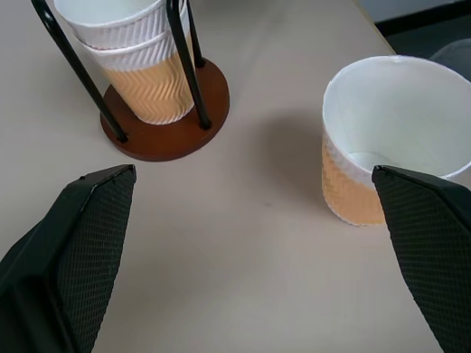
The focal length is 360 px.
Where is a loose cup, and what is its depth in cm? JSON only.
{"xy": [401, 137], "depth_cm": 20.5}
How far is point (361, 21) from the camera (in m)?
0.311
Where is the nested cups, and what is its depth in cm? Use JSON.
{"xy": [127, 28], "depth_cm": 18.5}
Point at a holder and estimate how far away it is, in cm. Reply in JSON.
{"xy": [163, 143], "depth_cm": 26.7}
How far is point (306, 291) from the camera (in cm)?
21.0
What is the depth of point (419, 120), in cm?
18.8
